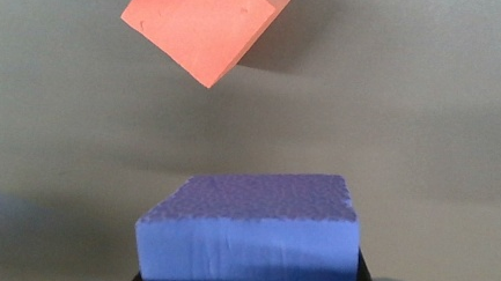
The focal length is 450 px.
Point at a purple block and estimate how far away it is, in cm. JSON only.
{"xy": [249, 256], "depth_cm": 11.8}
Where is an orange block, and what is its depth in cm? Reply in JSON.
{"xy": [206, 4], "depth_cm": 23.1}
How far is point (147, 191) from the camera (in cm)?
34.0
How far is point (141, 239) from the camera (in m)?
0.12
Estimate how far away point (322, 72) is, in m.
0.29
